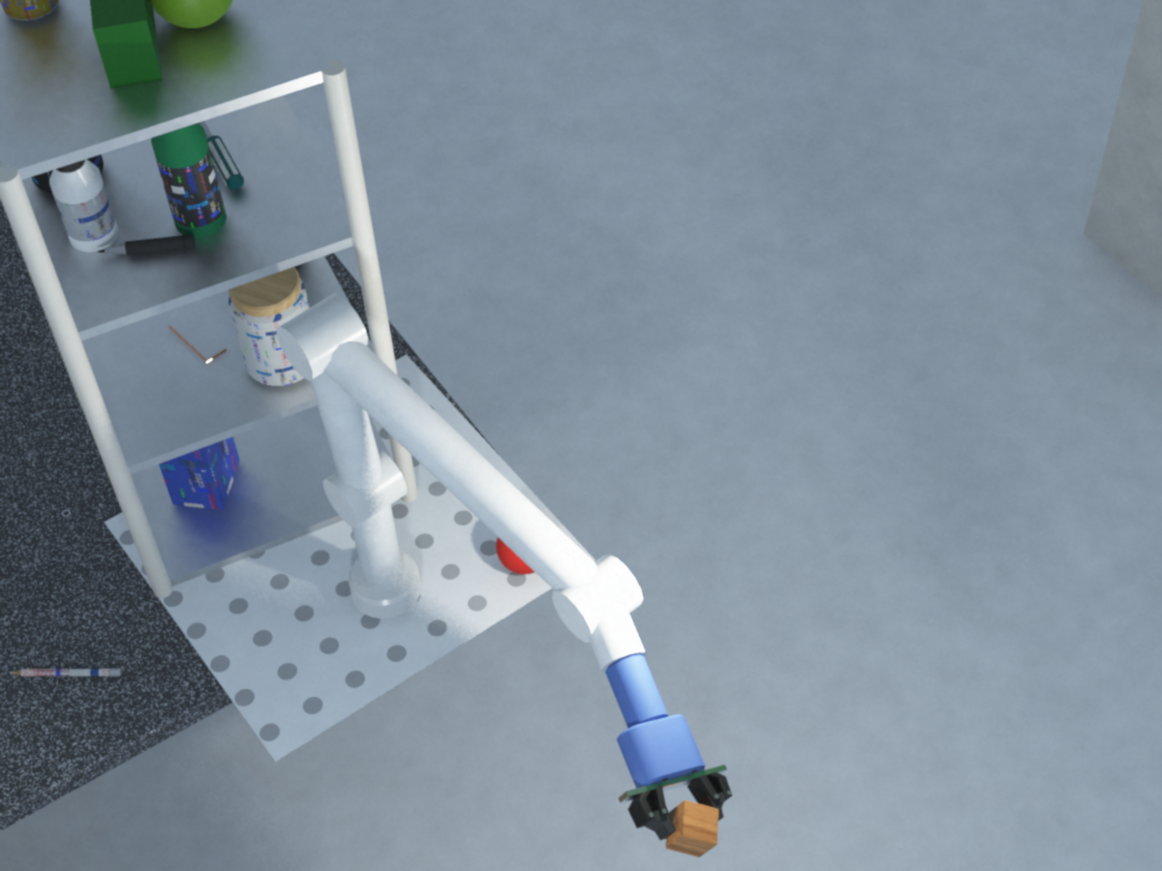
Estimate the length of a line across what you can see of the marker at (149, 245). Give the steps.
Physical size ~ 9.7 cm
Opposite edges: (98, 251), (194, 241)
Apparent size = sqrt((194 - 98)**2 + (251 - 241)**2) = 97 px
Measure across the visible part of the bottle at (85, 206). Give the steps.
Physical size ~ 4.8 cm
Opposite edges: (61, 214), (108, 199)
Apparent size = sqrt((108 - 61)**2 + (214 - 199)**2) = 49 px
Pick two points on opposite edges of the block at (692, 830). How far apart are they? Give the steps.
Physical size ~ 4.8 cm
Opposite edges: (690, 855), (696, 804)
Apparent size = sqrt((696 - 690)**2 + (855 - 804)**2) = 51 px
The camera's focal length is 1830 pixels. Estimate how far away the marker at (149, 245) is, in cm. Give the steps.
Distance = focal length * physical size / apparent size = 1830 * 9.7 / 97 = 183.0 cm
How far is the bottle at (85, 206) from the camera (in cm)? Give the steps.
Distance = focal length * physical size / apparent size = 1830 * 4.8 / 49 = 179.3 cm
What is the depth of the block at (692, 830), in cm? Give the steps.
Distance = focal length * physical size / apparent size = 1830 * 4.8 / 51 = 172.2 cm
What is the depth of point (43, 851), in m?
2.613
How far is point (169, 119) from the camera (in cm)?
163.3
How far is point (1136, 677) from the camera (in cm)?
273.2
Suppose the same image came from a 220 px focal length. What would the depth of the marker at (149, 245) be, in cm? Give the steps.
Distance = focal length * physical size / apparent size = 220 * 9.7 / 97 = 22.0 cm
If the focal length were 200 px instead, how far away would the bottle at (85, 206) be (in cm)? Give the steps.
Distance = focal length * physical size / apparent size = 200 * 4.8 / 49 = 19.6 cm
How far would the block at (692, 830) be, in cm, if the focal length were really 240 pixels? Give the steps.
Distance = focal length * physical size / apparent size = 240 * 4.8 / 51 = 22.6 cm
